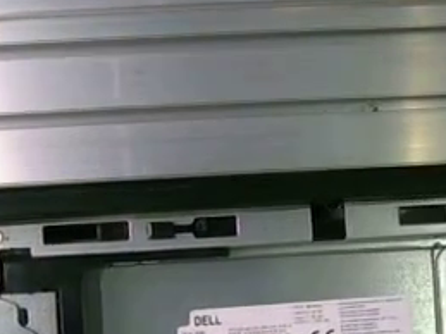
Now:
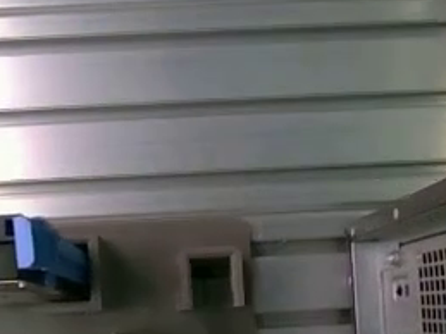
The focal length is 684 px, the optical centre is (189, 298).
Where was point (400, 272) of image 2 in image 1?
hidden
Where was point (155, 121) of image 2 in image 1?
out of view
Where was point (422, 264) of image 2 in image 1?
hidden
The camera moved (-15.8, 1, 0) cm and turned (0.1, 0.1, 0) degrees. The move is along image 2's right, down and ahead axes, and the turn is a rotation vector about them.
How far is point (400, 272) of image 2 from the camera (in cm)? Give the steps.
In image 1: hidden, so can't triangulate
Estimated depth ≈ 33.7 cm
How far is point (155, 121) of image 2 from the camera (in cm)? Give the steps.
In image 1: out of view, so can't triangulate
Estimated depth ≈ 37.5 cm
